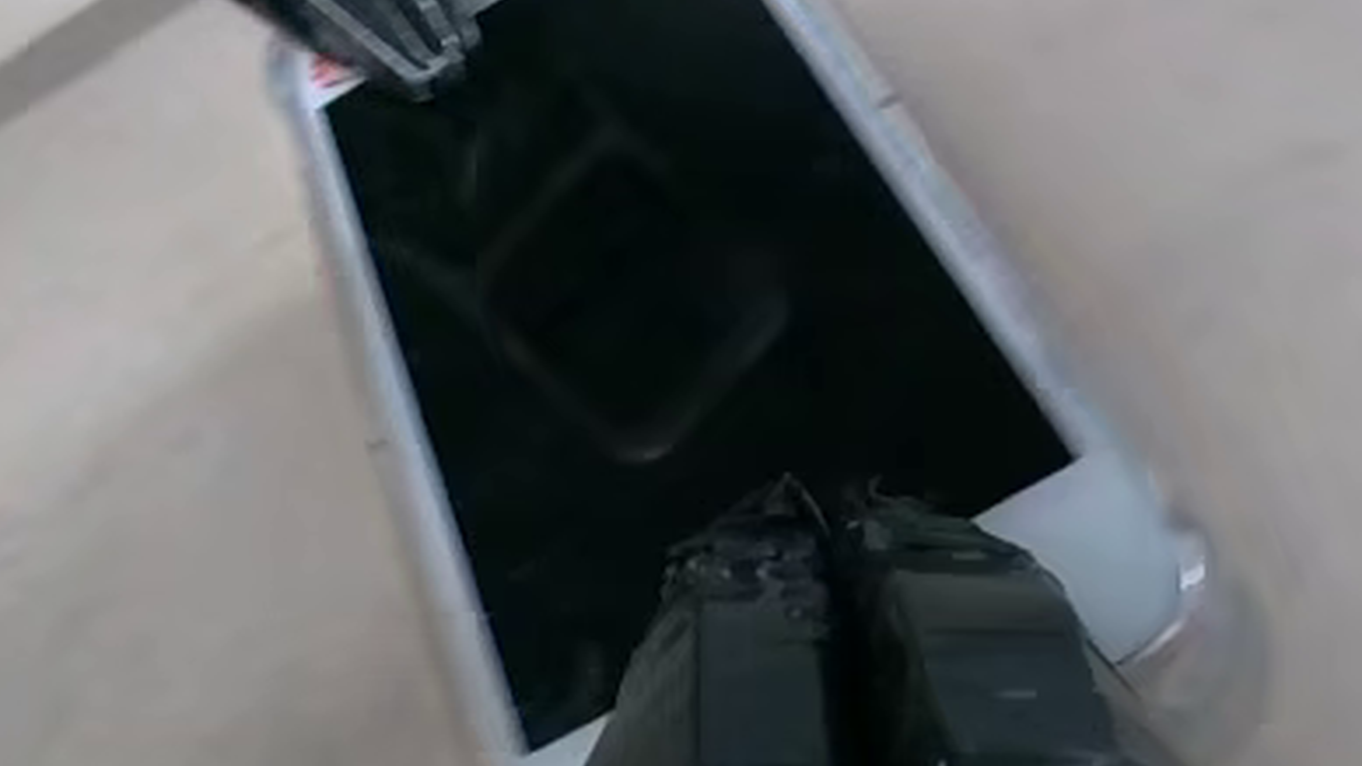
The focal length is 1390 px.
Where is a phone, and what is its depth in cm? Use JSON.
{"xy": [666, 267], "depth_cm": 13.3}
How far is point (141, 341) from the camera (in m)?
0.15
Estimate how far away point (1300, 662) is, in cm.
10.2
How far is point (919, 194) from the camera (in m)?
0.13
